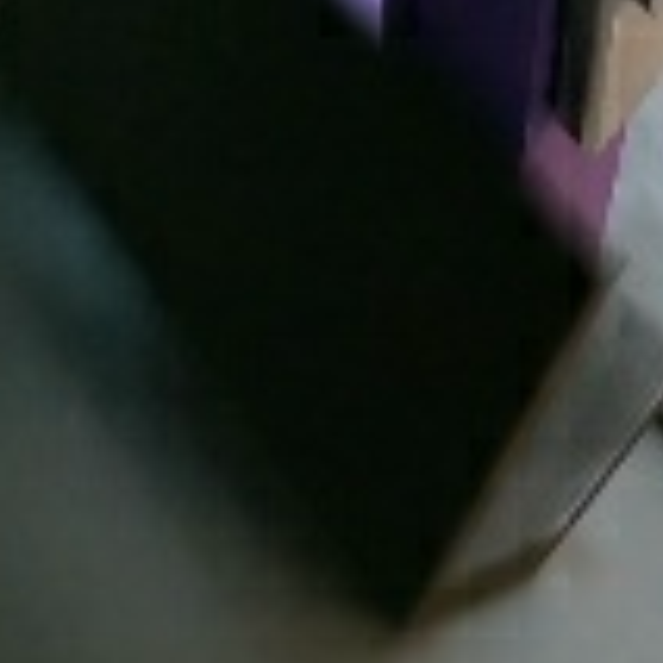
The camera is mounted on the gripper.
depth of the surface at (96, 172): 6.7 inches
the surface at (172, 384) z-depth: 5.7 inches
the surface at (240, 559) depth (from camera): 4.9 inches
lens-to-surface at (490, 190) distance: 5.2 inches
